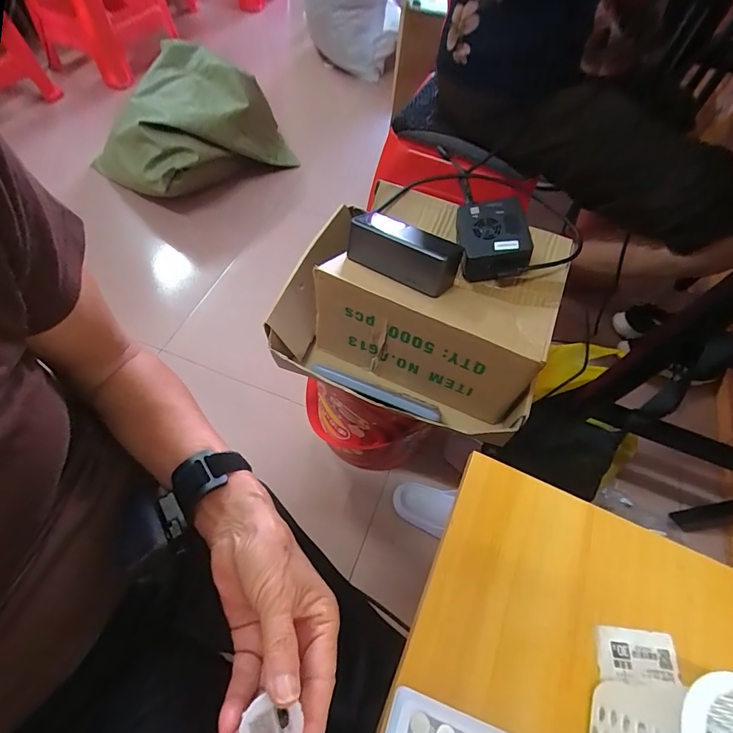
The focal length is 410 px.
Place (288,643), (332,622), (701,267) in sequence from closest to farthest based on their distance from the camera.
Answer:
(288,643)
(332,622)
(701,267)

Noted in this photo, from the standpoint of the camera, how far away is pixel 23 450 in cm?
22.8

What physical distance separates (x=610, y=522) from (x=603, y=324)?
85.1 centimetres

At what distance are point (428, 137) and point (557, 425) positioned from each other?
0.492 metres

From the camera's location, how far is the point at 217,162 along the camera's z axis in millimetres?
1131

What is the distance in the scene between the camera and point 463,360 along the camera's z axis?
455mm

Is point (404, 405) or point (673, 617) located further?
point (404, 405)

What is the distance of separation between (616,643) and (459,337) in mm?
278

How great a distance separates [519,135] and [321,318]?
386 mm

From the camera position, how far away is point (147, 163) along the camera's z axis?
3.210 feet

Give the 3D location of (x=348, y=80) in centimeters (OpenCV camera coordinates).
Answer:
(-6.0, -95.4, 135.9)

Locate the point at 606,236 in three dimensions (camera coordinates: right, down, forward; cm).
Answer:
(39.1, -21.2, 66.4)

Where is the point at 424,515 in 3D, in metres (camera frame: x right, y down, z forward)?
(0.113, 0.290, 0.790)

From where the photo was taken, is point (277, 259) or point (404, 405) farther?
point (277, 259)

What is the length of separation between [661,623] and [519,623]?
0.109 meters

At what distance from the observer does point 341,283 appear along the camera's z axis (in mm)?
448

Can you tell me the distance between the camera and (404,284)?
46.5 centimetres

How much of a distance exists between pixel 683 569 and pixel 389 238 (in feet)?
1.309

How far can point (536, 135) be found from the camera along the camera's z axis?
1.889 ft

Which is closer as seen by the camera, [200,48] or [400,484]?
[400,484]

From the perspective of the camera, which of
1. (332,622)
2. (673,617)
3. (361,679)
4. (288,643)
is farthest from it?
(361,679)

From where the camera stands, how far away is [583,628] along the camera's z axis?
11.56 inches

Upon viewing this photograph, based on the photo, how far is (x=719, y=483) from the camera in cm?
91.3
